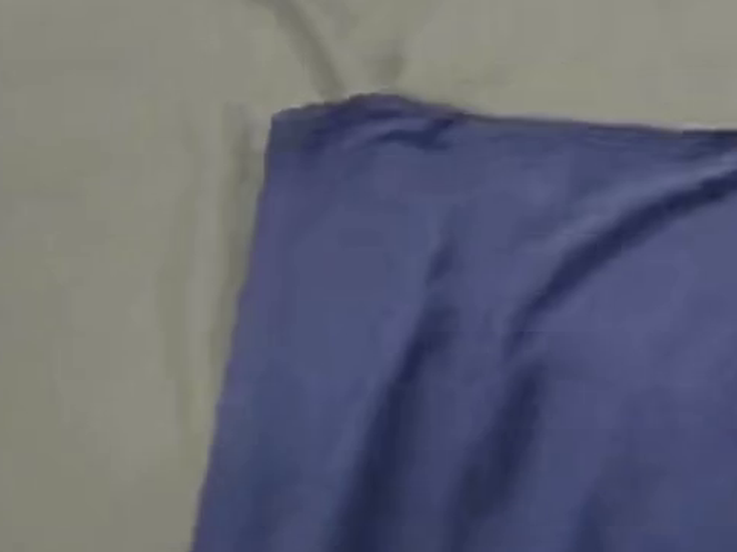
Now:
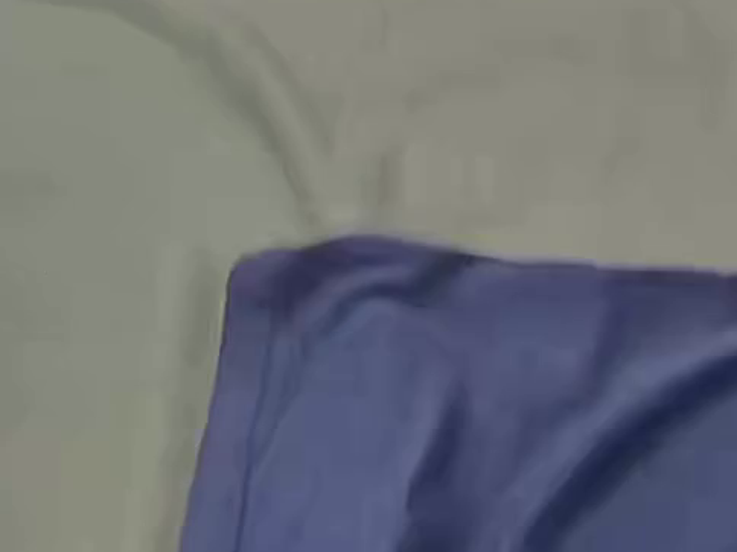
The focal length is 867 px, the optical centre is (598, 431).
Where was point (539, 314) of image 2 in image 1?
[524, 155]
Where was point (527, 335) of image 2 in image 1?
[514, 171]
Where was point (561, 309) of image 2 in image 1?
[541, 152]
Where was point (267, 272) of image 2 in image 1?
[300, 123]
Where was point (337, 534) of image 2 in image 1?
[362, 314]
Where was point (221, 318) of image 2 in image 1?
[261, 159]
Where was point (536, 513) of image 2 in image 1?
[521, 299]
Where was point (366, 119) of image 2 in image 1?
[375, 7]
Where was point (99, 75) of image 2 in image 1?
out of view
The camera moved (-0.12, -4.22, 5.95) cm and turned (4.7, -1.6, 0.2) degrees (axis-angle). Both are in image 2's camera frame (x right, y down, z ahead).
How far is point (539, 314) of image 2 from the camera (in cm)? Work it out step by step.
Same point in image 1: (524, 155)
Lens distortion: too large to triangulate
Depth by eye ≈ 27.5 cm
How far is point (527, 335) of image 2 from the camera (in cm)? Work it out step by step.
Same point in image 1: (514, 171)
Lens distortion: too large to triangulate
Depth by eye ≈ 26.9 cm
